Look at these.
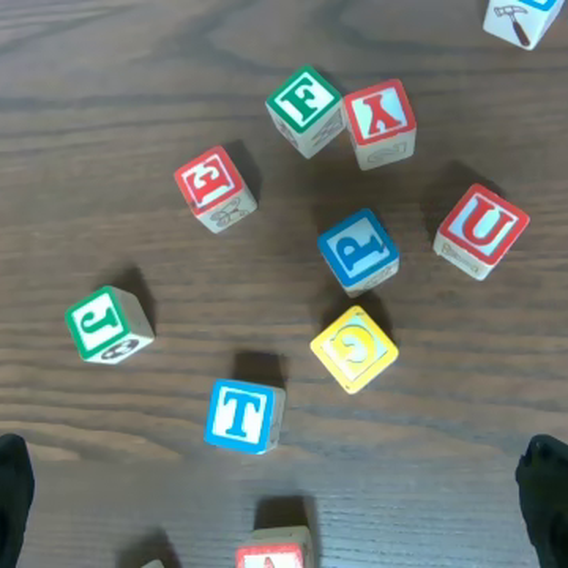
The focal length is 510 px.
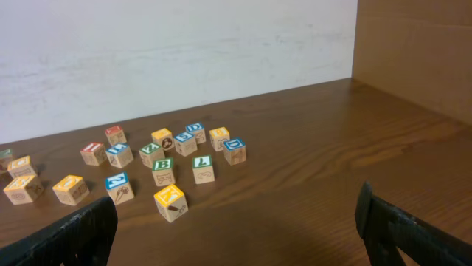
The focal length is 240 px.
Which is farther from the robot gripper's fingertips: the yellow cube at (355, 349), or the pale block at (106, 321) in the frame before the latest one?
the pale block
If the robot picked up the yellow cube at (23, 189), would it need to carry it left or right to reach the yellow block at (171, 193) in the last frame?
right
